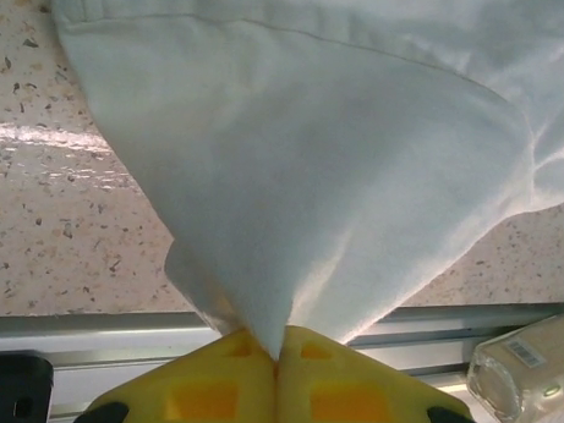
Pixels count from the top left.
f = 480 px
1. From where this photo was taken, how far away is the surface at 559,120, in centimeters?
Approx. 23.4 cm.
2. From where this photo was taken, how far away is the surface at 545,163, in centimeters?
Approx. 24.1 cm.
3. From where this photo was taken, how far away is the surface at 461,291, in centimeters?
Approx. 28.4 cm.
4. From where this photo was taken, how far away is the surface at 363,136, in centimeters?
Approx. 18.3 cm.
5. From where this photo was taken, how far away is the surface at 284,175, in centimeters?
Approx. 16.6 cm.
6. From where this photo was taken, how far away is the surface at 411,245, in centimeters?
Approx. 19.1 cm.
